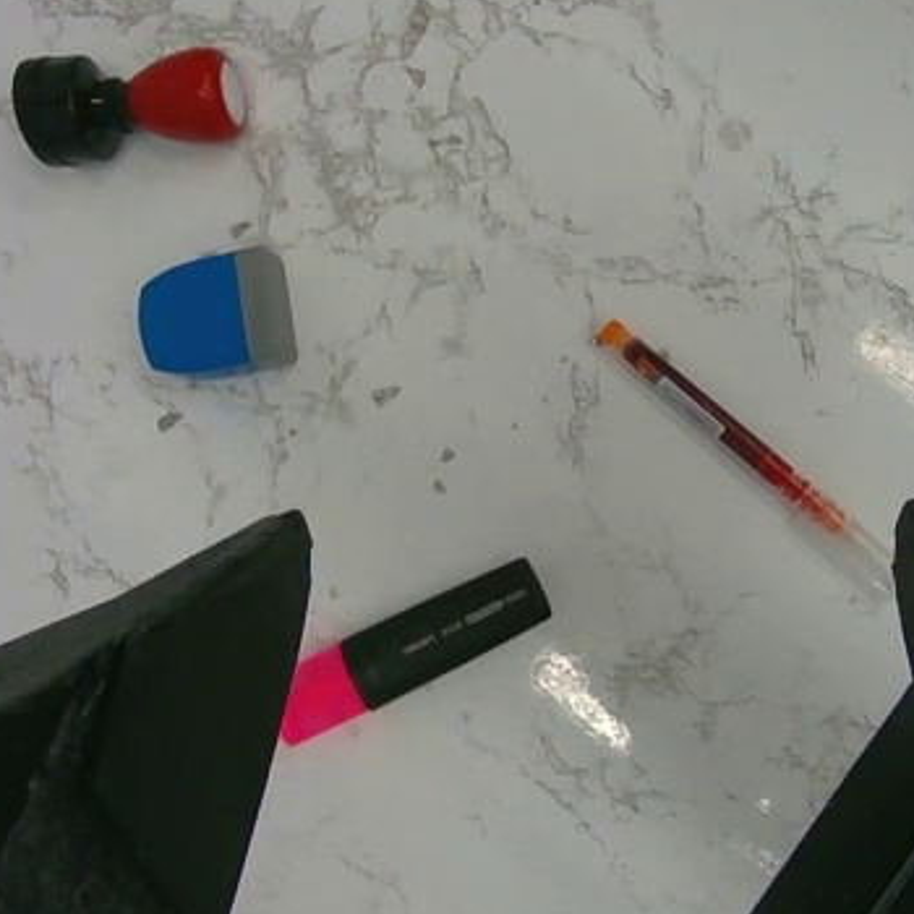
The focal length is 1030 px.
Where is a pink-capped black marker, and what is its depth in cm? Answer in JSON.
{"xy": [421, 643], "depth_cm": 35.9}
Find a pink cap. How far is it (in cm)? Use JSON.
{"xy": [322, 701], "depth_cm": 35.9}
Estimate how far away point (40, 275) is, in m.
0.41
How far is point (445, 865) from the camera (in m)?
0.36
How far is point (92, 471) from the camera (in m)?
0.39
